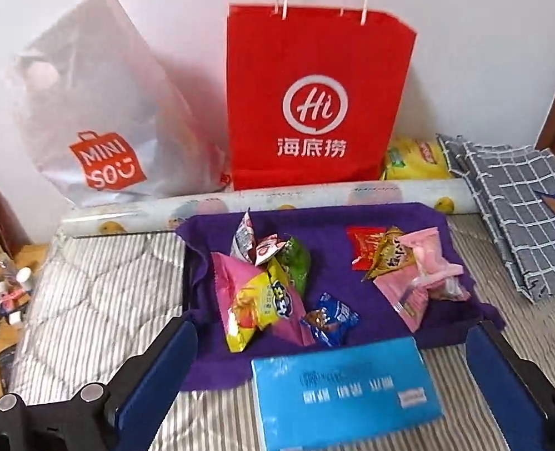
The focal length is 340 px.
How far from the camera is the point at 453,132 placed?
23.58 inches

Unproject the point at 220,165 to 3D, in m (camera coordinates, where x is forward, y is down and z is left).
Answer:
(0.533, -0.094, 0.092)

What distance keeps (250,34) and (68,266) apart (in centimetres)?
38.6

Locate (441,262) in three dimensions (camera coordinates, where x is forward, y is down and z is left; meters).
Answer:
(0.334, 0.040, -0.175)

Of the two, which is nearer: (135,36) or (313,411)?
(313,411)

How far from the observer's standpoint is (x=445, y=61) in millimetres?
496

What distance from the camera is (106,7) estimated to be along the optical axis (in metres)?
0.277

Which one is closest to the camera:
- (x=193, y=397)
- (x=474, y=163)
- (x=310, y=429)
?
(x=310, y=429)

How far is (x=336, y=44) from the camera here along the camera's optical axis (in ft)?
1.179

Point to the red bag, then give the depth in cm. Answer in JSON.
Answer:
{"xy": [319, 93], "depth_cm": 40.6}

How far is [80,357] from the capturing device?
0.327m

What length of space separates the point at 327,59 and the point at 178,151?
0.221 meters

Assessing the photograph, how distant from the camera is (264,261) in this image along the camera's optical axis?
35.5 cm

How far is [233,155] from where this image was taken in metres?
0.471

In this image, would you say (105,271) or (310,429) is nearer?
(310,429)

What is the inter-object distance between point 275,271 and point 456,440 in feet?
0.851

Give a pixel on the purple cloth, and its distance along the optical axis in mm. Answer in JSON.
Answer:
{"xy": [325, 259], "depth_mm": 430}

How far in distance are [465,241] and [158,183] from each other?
1.493 ft

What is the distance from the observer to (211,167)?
1.665 ft

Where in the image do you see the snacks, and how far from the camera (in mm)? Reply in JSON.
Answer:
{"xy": [264, 293], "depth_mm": 323}
